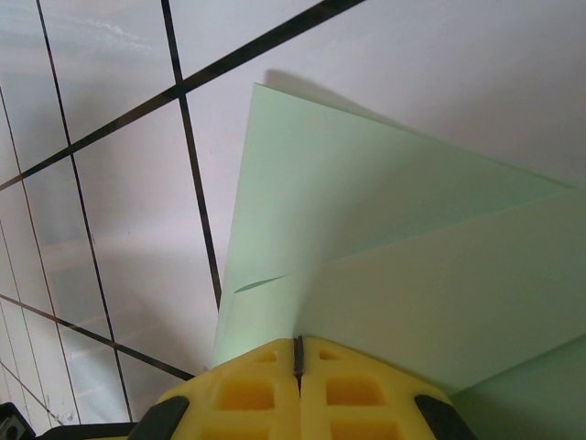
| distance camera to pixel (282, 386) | 2.6 inches. |
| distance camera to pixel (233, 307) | 4.4 inches. |
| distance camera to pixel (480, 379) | 2.6 inches. |
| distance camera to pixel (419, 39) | 2.4 inches. |
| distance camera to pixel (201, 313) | 4.9 inches. |
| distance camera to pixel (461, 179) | 2.4 inches. |
